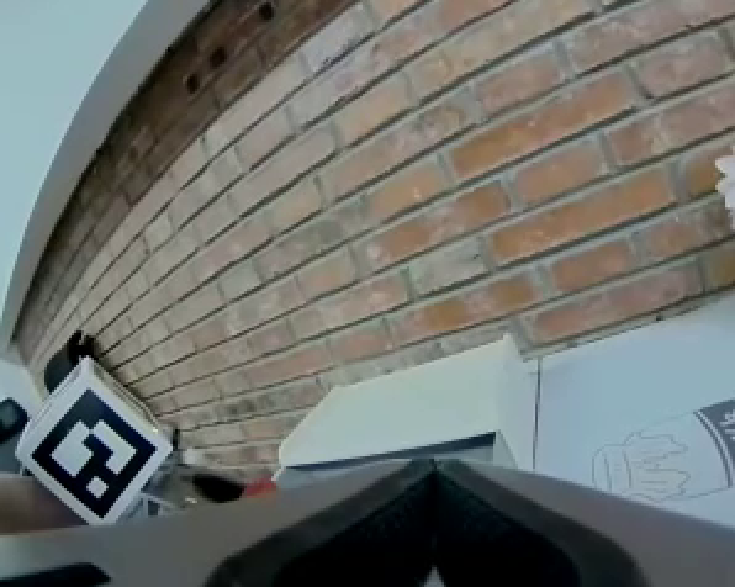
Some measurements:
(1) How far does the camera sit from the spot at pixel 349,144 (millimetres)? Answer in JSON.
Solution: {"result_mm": 496}
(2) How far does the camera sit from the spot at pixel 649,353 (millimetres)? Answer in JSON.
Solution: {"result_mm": 330}
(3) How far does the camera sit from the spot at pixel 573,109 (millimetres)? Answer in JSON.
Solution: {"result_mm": 352}
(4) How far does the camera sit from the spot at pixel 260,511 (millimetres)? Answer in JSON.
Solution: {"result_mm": 80}
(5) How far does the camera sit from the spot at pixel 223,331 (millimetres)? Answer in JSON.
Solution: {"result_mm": 753}
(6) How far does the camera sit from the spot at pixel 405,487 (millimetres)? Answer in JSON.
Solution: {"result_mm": 92}
